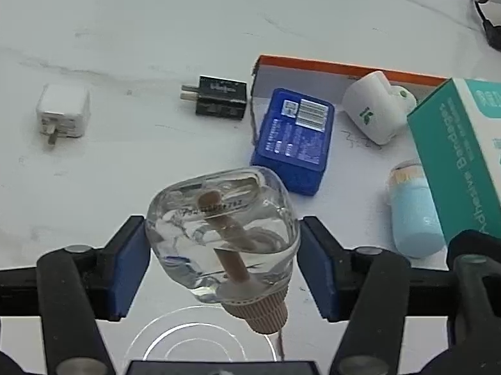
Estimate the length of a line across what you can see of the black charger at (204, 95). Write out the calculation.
Physical size ≈ 6.1 cm
Endpoints: (181, 92), (247, 101)
Apparent size = √((247 − 181)² + (101 − 92)²) = 67 px
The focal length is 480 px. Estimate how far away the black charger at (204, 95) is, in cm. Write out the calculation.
Depth = focal length × physical size / apparent size = 480 × 6.1 / 67 = 43.7 cm
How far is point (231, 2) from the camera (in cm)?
59.4
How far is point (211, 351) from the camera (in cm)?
27.8
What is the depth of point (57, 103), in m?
0.38
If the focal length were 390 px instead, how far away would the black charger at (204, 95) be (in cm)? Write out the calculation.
Depth = focal length × physical size / apparent size = 390 × 6.1 / 67 = 35.5 cm
